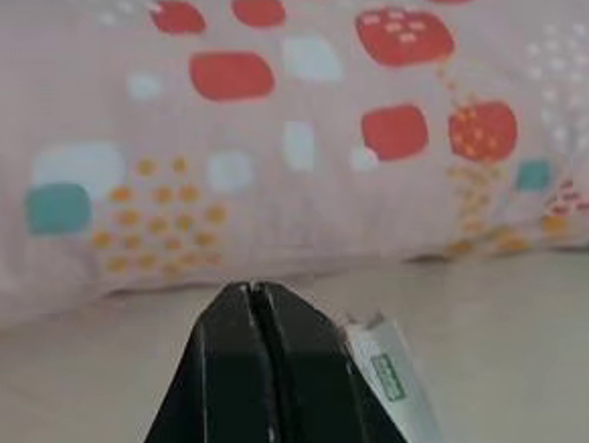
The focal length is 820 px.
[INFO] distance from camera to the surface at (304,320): 0.09 m
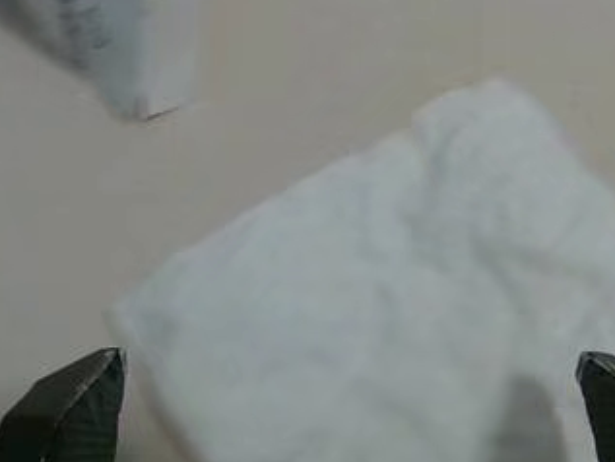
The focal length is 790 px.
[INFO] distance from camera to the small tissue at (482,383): 0.12 m
